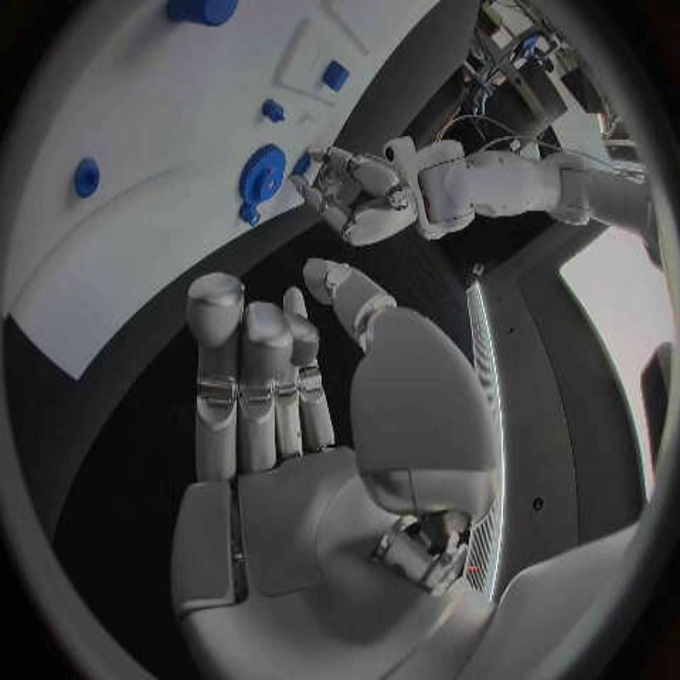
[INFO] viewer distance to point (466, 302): 2.530 metres
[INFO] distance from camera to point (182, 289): 0.194 metres
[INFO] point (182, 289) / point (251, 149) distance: 0.159 metres
